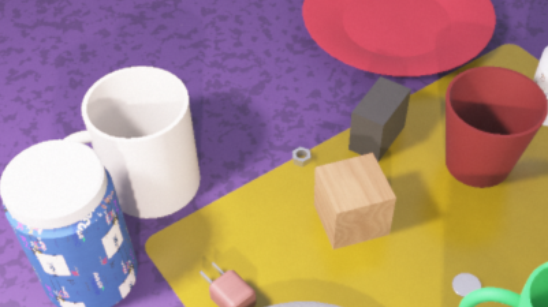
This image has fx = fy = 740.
Is it the case that the block at (353,201) lies farther from the camera than the jar at (70,225)?
yes

Is the camera more than 40 cm away from pixel (290,213)?
yes

In this picture, how far from the camera is pixel (37,149)? I need it in centimetres. Tell me briefly.
Looks like 54.1 cm.

depth of pixel (375,195)
I need it in centimetres. Tell me briefly.
Roughly 60.8 cm.

From the jar at (70,225), how far is the block at (353,201)? I need it in centimetres. Tell me briefly.
~22.6 cm

What's the depth to pixel (466,92)? I need it in centimetres. Tell me briefly.
67.5 cm from the camera.

What's the spatial distance between pixel (104,103) and pixel (290,213)? I need it in centimetres. Tell me briefly.
They're about 18.9 cm apart.

